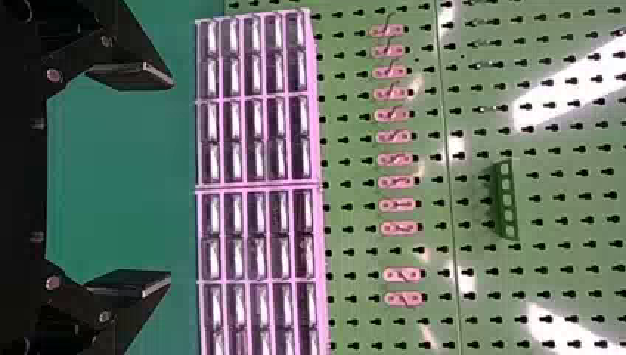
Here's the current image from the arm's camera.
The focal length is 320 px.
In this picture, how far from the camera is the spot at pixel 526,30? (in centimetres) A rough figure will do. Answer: 70
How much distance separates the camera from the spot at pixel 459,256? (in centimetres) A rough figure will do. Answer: 67
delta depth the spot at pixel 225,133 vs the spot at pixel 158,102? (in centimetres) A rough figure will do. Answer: 10
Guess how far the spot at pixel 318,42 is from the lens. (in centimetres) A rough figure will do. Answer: 74
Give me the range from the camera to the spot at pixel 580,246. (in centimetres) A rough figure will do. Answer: 65
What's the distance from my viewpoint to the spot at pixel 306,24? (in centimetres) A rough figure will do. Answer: 59
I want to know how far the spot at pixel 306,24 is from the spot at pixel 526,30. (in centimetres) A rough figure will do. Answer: 50
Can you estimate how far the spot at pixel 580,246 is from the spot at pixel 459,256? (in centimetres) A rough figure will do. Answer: 24
